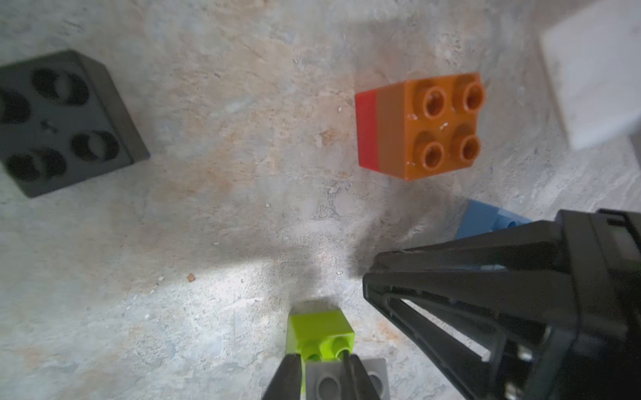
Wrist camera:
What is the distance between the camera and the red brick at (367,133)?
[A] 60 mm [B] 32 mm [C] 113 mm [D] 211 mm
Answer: C
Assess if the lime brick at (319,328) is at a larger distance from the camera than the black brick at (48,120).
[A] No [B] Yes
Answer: B
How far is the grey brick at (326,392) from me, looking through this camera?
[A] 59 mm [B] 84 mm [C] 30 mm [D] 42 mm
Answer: B
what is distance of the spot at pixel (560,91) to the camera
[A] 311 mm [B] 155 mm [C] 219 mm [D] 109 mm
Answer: B
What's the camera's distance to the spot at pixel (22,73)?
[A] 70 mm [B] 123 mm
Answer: A
